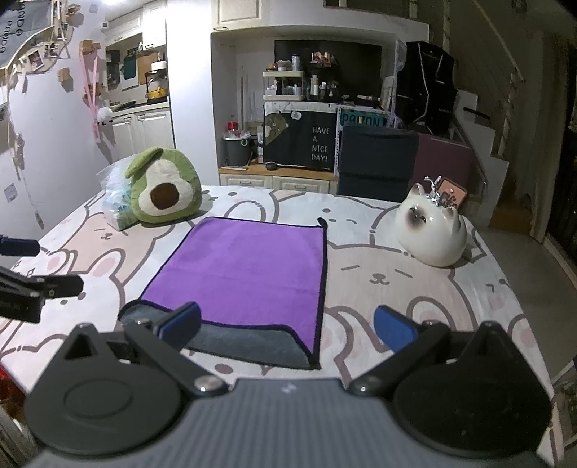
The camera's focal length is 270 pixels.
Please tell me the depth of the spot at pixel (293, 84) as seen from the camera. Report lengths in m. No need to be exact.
1.93
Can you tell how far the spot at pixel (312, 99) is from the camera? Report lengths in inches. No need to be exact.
77
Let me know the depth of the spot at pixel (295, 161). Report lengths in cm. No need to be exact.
224
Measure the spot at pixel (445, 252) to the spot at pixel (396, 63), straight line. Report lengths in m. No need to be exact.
1.78
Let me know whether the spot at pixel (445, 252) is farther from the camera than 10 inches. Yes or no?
Yes.
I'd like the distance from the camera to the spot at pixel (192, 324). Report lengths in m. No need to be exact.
0.12
